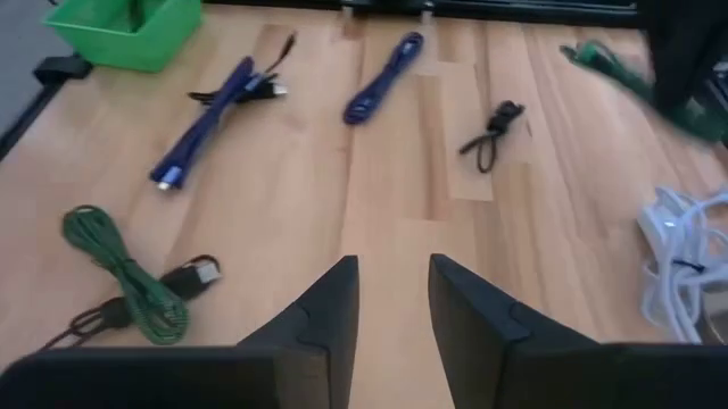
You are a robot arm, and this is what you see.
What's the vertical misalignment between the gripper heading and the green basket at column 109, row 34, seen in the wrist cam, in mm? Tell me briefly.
Nudge it 90 mm up.
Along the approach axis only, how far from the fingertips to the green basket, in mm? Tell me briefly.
Approximately 324 mm.
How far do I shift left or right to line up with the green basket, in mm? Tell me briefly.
Around 274 mm to the left.
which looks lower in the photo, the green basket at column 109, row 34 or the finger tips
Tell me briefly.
The finger tips are lower in the photo.
